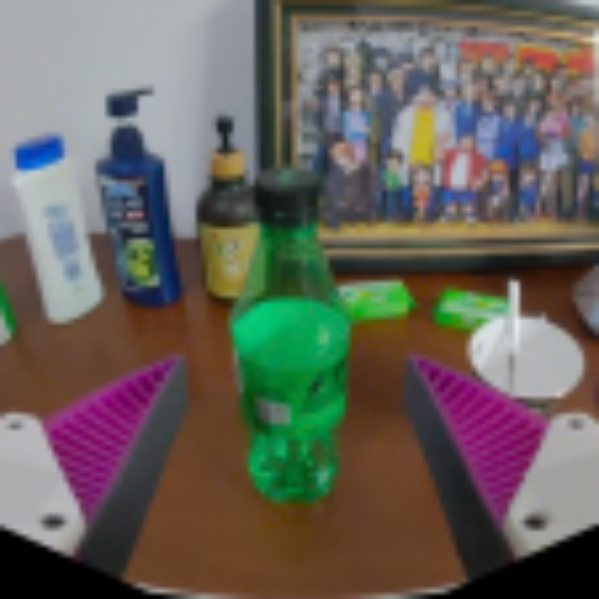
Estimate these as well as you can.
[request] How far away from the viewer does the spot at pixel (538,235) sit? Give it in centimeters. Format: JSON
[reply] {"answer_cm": 56}
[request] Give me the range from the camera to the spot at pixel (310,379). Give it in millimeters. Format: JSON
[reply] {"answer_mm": 239}
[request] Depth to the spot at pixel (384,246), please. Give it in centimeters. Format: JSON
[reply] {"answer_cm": 57}
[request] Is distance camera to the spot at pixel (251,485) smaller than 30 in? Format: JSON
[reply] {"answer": true}
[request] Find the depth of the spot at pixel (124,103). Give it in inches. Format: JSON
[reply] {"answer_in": 16}
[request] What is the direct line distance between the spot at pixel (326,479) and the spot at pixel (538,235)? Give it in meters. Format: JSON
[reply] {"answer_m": 0.43}
